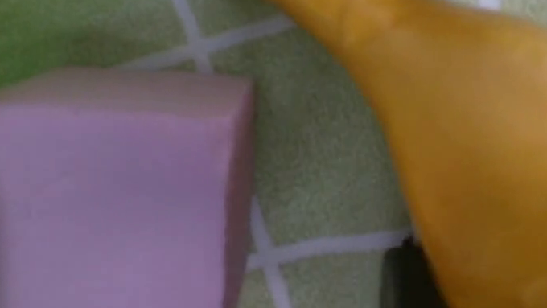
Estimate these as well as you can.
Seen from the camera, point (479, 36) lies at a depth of 94mm.
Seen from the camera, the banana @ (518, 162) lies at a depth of 90mm.
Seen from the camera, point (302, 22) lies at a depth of 106mm.
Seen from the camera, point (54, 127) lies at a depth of 92mm.
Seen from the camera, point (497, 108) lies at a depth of 91mm.
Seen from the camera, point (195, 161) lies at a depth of 92mm.
